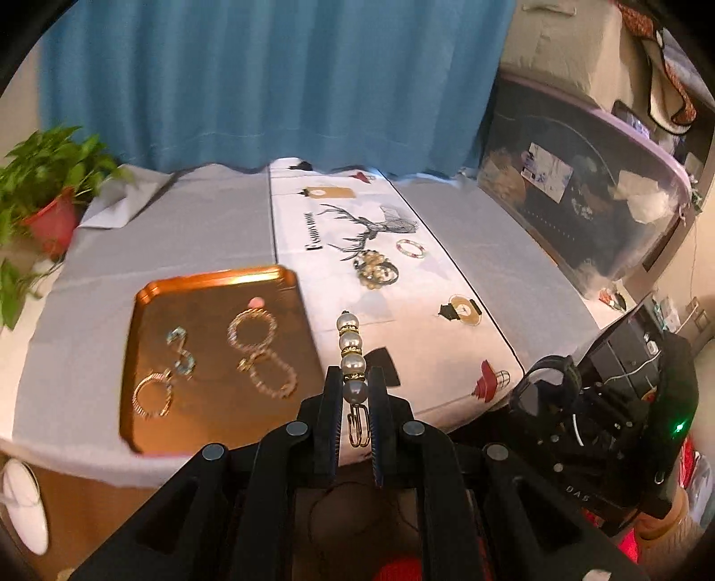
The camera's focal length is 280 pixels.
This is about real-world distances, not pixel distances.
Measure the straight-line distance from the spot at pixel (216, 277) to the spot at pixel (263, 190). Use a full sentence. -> From the spot at pixel (216, 277) to the spot at pixel (263, 190) it is 0.306 m.
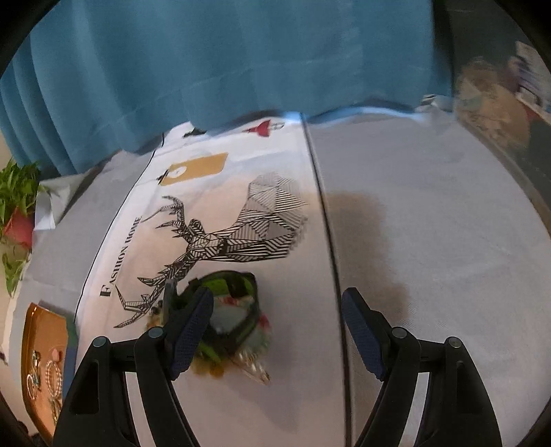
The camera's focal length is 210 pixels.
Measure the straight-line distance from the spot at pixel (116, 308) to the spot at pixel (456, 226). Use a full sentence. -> From the spot at pixel (116, 308) to the spot at pixel (456, 226) it is 0.364 m.
